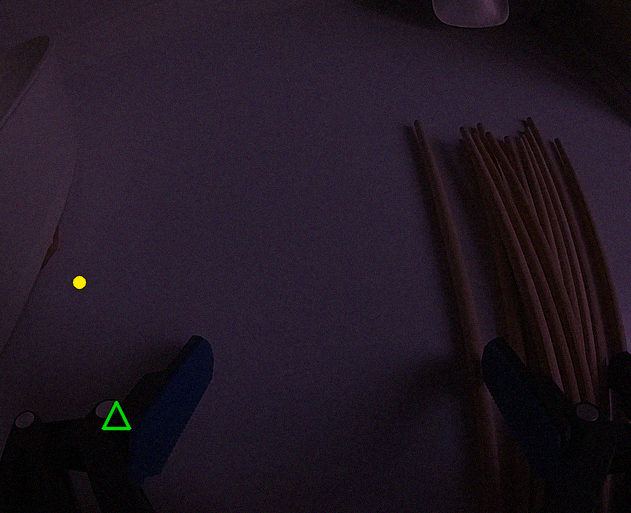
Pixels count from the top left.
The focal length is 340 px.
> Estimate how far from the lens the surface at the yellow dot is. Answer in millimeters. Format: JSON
{"estimate_mm": 139}
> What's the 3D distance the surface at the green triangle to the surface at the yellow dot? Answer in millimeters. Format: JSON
{"estimate_mm": 102}
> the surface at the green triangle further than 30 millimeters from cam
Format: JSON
{"estimate": true}
